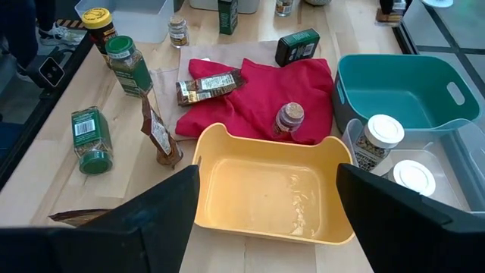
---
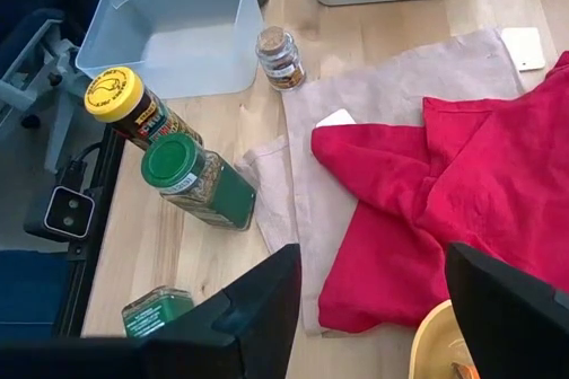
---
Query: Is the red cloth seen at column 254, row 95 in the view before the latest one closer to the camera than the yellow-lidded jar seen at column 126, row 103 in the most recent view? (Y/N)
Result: N
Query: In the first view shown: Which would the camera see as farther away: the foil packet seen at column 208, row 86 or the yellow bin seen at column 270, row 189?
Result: foil packet
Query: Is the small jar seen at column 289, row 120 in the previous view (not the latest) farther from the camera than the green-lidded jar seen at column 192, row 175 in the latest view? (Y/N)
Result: Y
